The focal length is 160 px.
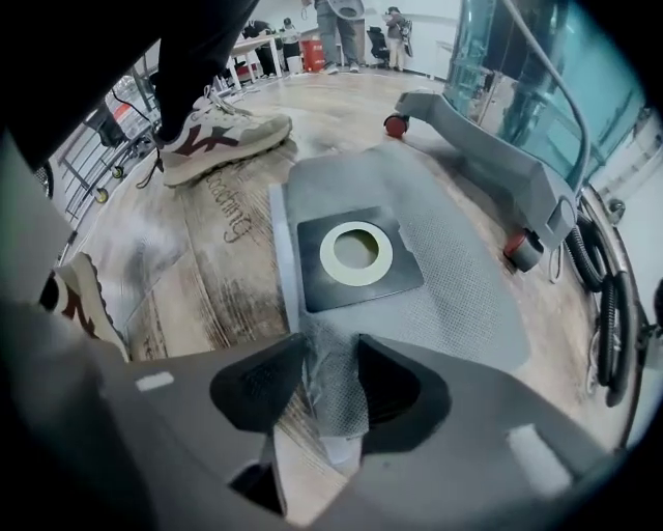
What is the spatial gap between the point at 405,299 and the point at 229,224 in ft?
0.719

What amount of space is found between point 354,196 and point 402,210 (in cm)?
5.5

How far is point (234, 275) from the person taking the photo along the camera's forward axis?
151 mm

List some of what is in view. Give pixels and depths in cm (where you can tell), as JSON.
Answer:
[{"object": "bag", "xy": [444, 279], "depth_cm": 13.0}, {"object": "pale ring", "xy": [356, 255]}]

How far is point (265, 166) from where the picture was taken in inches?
9.15

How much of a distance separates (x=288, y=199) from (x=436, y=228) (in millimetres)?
172

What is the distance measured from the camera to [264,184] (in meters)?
0.211

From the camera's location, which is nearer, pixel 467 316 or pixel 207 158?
pixel 467 316

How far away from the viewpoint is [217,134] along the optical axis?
185 mm

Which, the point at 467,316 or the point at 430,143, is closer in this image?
the point at 467,316

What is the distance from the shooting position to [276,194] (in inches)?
7.64

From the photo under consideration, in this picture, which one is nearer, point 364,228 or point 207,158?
point 364,228

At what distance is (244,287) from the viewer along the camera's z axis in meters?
0.145

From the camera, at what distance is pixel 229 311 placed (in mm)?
137

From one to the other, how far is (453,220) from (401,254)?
0.256ft

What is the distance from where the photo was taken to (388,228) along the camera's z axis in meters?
0.149

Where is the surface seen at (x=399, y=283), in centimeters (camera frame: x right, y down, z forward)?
(6.1, 2.2, 13.1)

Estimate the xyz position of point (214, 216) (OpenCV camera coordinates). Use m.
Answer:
(-0.164, -0.061, 0.192)
